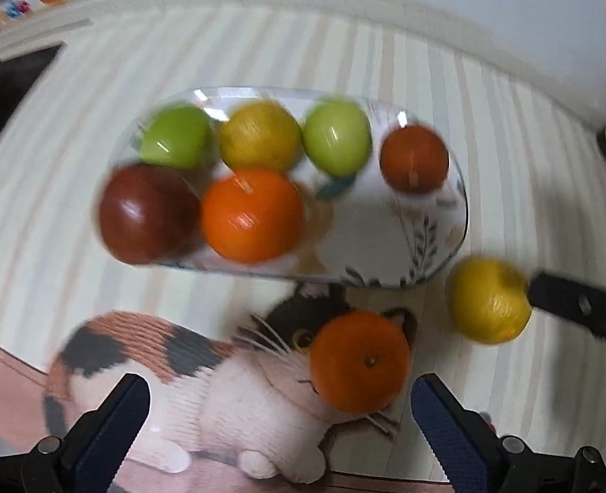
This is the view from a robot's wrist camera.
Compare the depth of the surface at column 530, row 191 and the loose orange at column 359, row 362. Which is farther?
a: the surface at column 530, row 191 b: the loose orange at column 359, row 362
a
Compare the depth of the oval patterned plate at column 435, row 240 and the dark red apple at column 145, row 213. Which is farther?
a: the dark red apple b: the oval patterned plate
b
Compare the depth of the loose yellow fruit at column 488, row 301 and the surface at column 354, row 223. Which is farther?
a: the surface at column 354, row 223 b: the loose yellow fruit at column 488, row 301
a
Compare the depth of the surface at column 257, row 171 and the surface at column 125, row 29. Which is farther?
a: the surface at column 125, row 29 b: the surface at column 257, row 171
a
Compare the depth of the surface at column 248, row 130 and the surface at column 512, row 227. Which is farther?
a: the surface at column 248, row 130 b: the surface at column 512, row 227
b
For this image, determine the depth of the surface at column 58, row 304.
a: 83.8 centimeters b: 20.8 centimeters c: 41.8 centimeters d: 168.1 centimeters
b
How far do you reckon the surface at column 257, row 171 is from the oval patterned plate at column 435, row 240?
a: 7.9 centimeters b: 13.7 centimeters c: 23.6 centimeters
b
